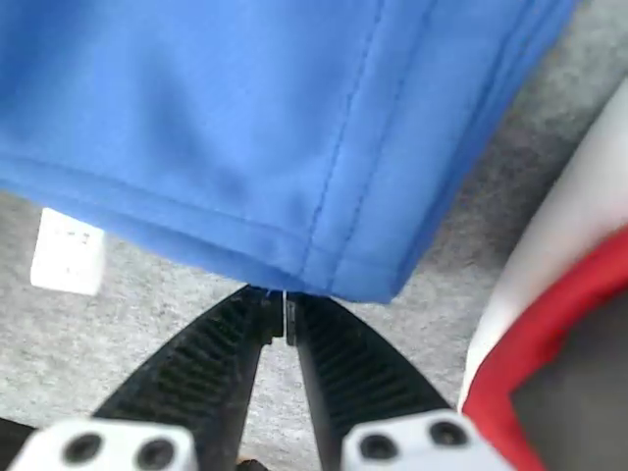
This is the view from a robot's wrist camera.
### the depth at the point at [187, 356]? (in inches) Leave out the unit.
3.8

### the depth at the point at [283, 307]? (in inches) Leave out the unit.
4.8

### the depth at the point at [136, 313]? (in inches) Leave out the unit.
6.3

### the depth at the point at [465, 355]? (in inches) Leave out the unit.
6.0

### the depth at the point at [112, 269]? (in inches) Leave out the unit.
5.8

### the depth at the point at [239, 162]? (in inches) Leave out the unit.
4.2

